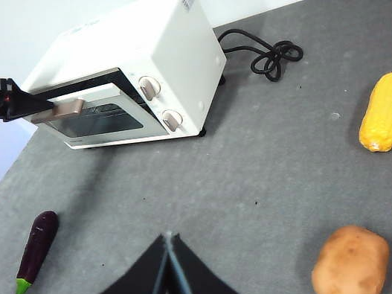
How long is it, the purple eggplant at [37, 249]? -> ~16.8 cm
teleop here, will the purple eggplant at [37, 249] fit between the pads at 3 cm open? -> No
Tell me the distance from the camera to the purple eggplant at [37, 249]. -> ~64.5 cm
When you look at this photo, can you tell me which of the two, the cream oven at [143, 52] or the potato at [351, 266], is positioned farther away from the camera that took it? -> The cream oven
